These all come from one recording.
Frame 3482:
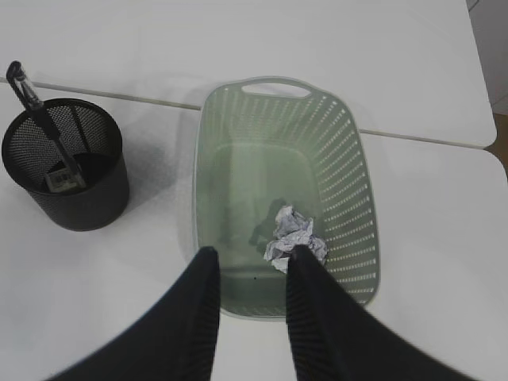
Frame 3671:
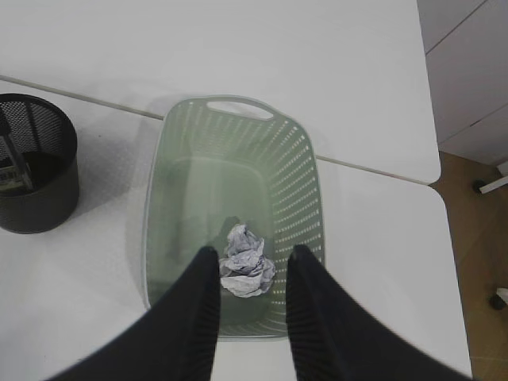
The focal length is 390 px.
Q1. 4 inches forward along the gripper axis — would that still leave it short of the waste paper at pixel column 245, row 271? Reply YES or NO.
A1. YES

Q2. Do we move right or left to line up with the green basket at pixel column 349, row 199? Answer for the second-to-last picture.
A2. right

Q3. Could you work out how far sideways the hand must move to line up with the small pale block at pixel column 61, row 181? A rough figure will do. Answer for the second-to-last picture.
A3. left 7 inches

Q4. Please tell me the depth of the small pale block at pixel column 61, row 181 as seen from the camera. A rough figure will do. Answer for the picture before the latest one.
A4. 15 inches

